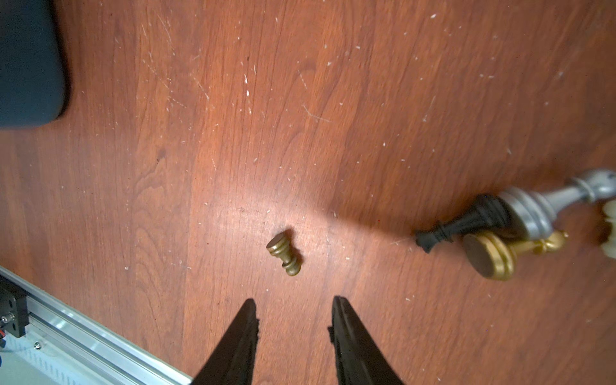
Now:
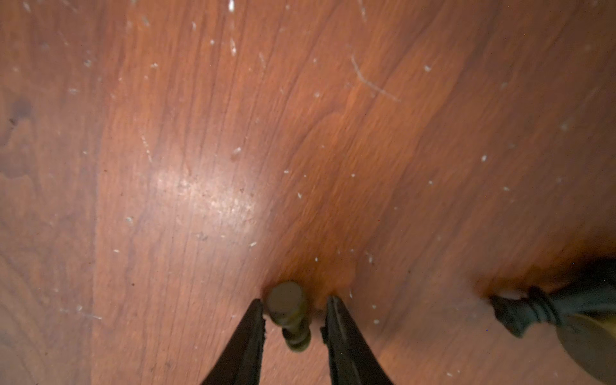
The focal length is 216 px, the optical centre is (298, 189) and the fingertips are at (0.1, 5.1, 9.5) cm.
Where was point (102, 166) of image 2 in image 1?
[194, 176]
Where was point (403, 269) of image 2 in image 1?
[355, 218]
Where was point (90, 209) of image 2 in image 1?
[188, 200]
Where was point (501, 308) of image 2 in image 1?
[416, 237]
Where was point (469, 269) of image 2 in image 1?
[397, 214]
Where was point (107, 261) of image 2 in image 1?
[195, 230]
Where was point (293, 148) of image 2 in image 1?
[282, 154]
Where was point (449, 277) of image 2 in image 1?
[386, 221]
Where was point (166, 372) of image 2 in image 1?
[226, 306]
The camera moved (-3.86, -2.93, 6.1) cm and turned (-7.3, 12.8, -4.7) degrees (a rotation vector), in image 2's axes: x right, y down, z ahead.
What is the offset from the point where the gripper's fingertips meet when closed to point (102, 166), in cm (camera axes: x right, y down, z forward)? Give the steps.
In image 1: (194, 176)
Lens distortion: small
With the camera's turn undone = (194, 176) rotated by (7.3, -12.8, 4.7) degrees = (126, 131)
Parallax in y = 131 − 166 = -35 px
Pixels from centre = 131 − 189 = -58 px
Depth = (focal length × move down − pixels from centre × move ahead) / parallax = (216 × (-2.93) − (-58) × 6.1) / (-35) = (-632.88 − (-353.8)) / (-35) = -279.08 / (-35) = 8.0 cm
Right of the camera = (x − centre x) × depth / focal length = (102 − 298) × 8.0 / 216 = -7.3 cm
Down from the camera = (y − centre y) × depth / focal length = (166 − 189) × 8.0 / 216 = -0.9 cm
Offset = (right, down, depth) − fingertips = (-7.3, -0.9, 8.0) − (0.1, 5.1, 9.5) = (-7.4, -6.0, -1.5) cm
Between the fingers? no
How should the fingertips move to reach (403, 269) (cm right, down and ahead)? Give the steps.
In image 1: (355, 218)
Lens distortion: small
With the camera's turn undone = (355, 218) rotated by (7.3, -12.8, 4.7) degrees = (304, 192)
Parallax in x = 304 − 403 = -99 px
Pixels from centre = 304 − 298 = 6 px
Depth = (focal length × move right − pixels from centre × move ahead) / parallax = (216 × (-3.86) − 6 × 6.1) / (-99) = (-833.76 − 36.6) / (-99) = -870.36 / (-99) = 8.8 cm
Right of the camera ≈ 4.3 cm
Down from the camera ≈ 3.0 cm
Offset = (right, down, depth) − fingertips = (4.3, 3.0, 8.8) − (0.1, 5.1, 9.5) = (4.2, -2.1, -0.7) cm
Between the fingers? no
